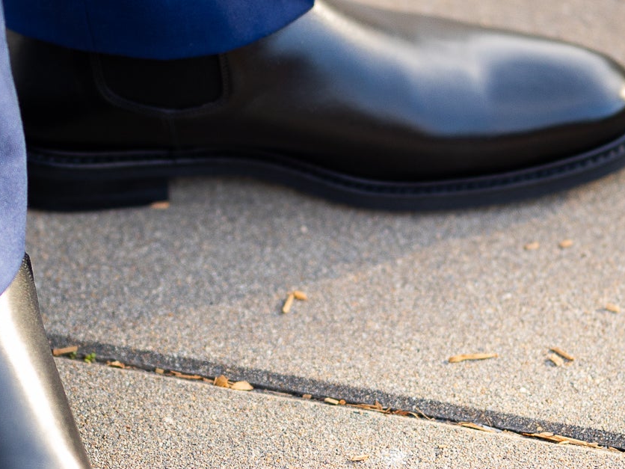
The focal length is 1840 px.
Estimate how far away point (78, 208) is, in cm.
83.9
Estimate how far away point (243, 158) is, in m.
0.84
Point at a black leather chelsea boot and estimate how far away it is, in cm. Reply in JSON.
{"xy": [333, 115], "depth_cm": 80.9}
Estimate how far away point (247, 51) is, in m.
0.79
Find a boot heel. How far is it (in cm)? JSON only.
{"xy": [94, 193], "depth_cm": 83.6}
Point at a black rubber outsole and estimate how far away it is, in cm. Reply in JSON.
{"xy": [157, 167], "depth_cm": 83.4}
